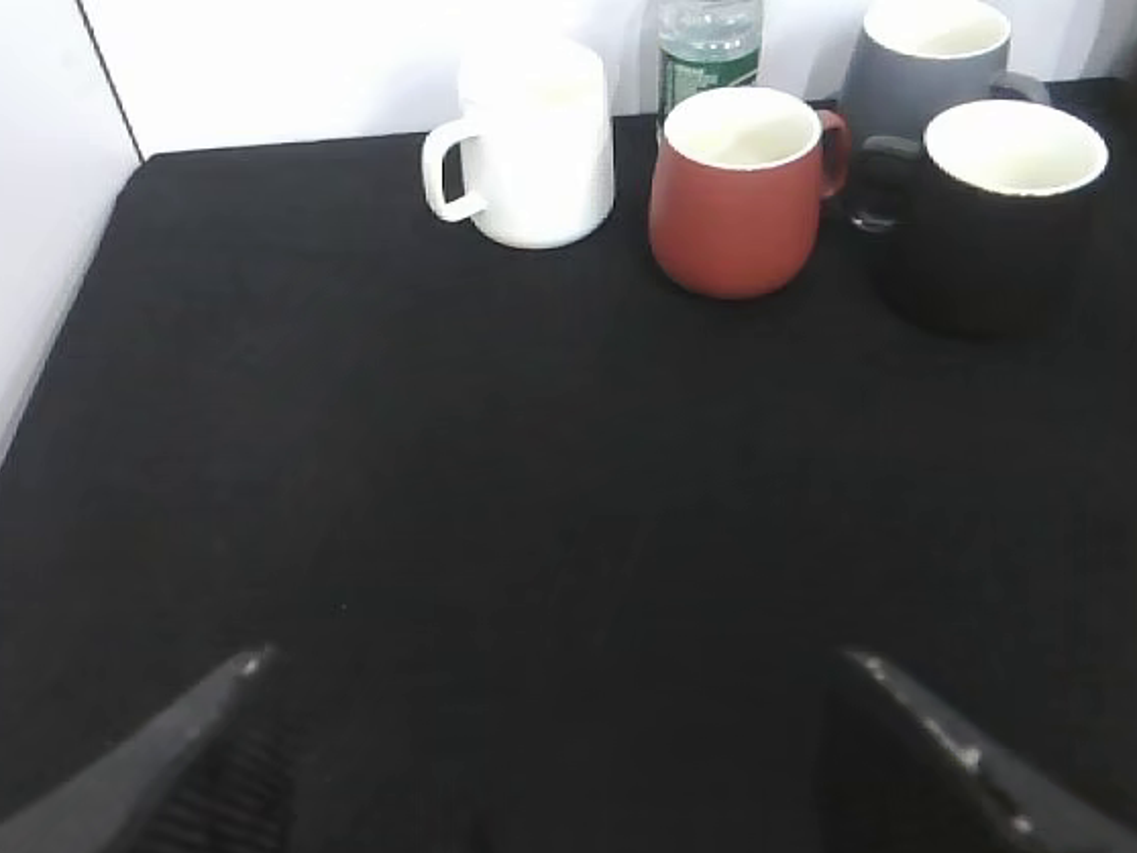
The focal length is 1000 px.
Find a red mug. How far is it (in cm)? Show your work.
Pixel: (744, 174)
Opposite edges: (725, 298), (766, 91)
Span in pixels = √((766 - 725)² + (298 - 91)²) = 211 px
Real span ≈ 10.8 cm
Distance = focal length · real span / span in pixels = 1000 · 10.8 / 211 = 51.2 cm
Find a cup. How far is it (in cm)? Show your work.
Pixel: (532, 133)
Opposite edges: (424, 143), (610, 143)
Span in pixels = 610 - 424 = 186 px
Real span ≈ 10.1 cm
Distance = focal length · real span / span in pixels = 1000 · 10.1 / 186 = 54.3 cm
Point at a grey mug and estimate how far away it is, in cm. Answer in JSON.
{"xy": [936, 55], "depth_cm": 53.1}
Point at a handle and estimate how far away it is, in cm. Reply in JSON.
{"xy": [451, 133], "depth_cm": 52.0}
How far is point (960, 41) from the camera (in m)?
0.57
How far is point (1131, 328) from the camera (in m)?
0.49
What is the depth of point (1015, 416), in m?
0.45
